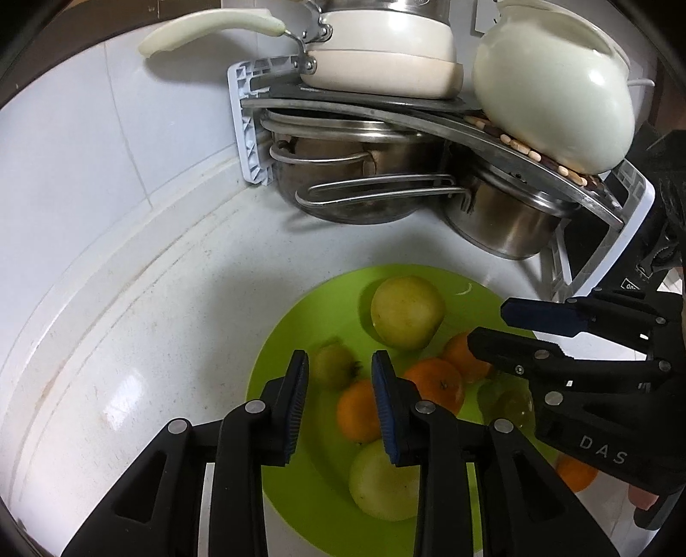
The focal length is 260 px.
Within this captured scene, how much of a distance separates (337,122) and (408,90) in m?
0.071

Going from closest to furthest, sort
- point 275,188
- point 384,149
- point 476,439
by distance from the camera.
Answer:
point 476,439
point 384,149
point 275,188

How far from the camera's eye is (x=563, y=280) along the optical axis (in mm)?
204

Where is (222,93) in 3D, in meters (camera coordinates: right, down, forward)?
(-0.137, -0.229, 0.219)

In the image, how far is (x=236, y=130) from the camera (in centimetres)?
24.4

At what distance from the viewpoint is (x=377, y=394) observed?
0.336 feet

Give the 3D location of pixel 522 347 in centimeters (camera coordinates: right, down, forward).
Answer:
(8.2, 2.6, 9.7)

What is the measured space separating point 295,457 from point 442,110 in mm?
266

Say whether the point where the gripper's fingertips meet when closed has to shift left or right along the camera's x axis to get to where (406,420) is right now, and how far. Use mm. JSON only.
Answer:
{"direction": "right", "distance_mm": 21}

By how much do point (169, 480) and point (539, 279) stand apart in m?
0.337

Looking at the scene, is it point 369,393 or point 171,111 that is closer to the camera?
point 369,393

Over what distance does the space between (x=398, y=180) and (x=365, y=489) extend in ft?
0.736

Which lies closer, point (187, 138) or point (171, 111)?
point (171, 111)

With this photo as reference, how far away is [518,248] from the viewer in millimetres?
239

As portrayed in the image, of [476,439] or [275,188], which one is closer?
[476,439]

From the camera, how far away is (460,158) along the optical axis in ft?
0.739

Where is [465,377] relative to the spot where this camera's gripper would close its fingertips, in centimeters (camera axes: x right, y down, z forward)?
(8.0, 2.1, 1.9)

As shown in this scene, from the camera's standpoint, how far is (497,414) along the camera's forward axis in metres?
0.138

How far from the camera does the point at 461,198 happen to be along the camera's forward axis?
9.39 inches

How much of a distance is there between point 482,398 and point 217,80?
398 millimetres

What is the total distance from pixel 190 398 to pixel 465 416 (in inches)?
7.71

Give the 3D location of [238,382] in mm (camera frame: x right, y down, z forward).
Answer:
(-73, 66, 170)

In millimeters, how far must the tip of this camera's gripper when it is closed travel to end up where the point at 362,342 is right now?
59

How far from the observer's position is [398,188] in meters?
0.200

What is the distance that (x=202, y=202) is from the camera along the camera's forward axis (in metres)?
0.268

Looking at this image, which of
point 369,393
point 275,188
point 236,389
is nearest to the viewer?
point 369,393

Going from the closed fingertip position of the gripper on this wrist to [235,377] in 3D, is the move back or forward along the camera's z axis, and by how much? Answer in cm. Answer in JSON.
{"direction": "forward", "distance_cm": 4.1}
